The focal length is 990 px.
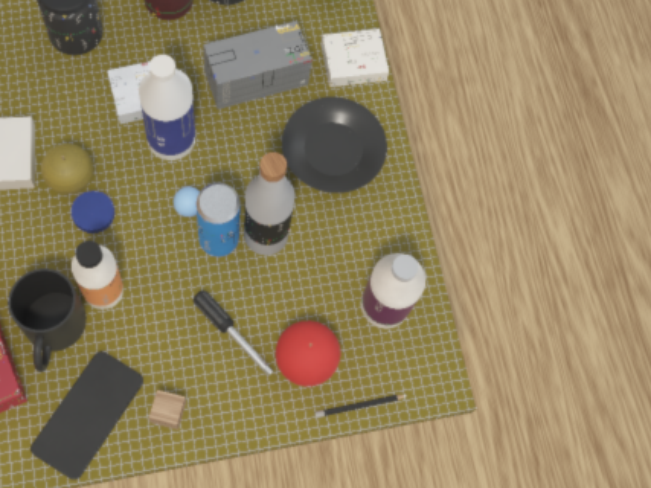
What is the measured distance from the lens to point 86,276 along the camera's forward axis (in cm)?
116.7

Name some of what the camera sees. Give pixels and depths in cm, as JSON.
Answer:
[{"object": "block", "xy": [166, 409], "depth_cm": 120.7}, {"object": "pencil", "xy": [359, 406], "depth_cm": 125.8}, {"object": "screwdriver", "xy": [226, 325], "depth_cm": 126.2}, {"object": "box", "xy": [354, 58], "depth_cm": 140.0}]

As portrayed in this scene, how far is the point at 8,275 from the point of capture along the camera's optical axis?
1.279 metres

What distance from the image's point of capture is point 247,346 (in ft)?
4.137

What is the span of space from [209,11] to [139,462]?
0.647 m

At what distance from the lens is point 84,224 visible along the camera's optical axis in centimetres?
129.7

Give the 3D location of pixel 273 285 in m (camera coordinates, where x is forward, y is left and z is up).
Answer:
(1.307, 0.068, -0.055)

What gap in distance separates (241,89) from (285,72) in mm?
65

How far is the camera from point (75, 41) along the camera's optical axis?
135.3 centimetres

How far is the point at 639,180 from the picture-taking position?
223.3 cm

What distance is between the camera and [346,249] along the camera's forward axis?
1333 mm

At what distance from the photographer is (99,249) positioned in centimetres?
114.6

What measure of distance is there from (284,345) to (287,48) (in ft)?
1.346

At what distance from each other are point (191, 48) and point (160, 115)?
22.5 cm

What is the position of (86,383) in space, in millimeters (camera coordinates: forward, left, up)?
(1235, 297, -173)
